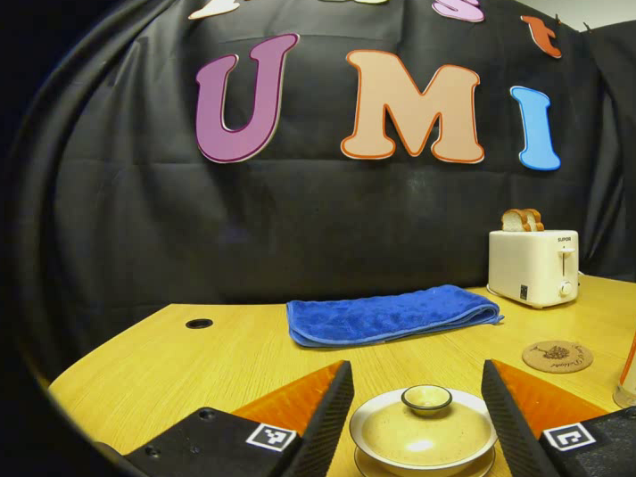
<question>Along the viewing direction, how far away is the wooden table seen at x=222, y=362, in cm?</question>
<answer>33.1 centimetres.</answer>
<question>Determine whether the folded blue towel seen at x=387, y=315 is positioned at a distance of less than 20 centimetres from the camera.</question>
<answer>No.</answer>
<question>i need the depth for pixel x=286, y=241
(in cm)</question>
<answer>59.5 centimetres.</answer>
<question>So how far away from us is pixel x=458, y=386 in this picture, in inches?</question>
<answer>8.7 inches.</answer>
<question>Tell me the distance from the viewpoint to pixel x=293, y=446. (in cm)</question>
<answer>7.1 centimetres.</answer>
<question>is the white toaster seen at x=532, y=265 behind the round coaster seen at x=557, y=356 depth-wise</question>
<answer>Yes.</answer>
